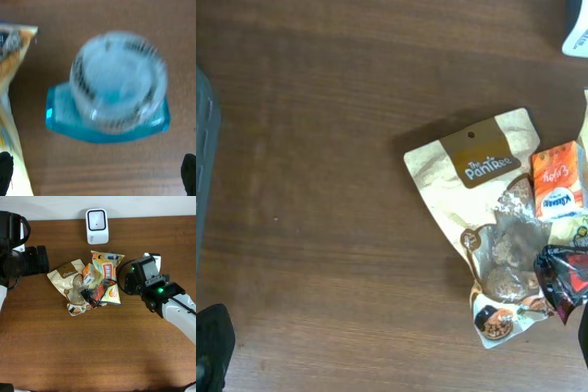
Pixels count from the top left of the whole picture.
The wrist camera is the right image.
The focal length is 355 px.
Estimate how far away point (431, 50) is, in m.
0.418
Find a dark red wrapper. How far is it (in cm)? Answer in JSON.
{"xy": [580, 271], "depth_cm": 34.3}
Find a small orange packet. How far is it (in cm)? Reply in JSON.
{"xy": [560, 182], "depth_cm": 35.4}
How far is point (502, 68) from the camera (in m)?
0.419
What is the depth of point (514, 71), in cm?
41.9
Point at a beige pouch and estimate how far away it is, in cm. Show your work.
Pixel: (479, 173)
Edge pixels: (463, 130), (543, 318)
Size in the image = √((543 − 463)² + (318 − 130)²) = 204 px
Real size ≈ 21.5 cm
Distance = focal length × real size ÷ size in the image = 355 × 21.5 ÷ 204 = 37.4 cm
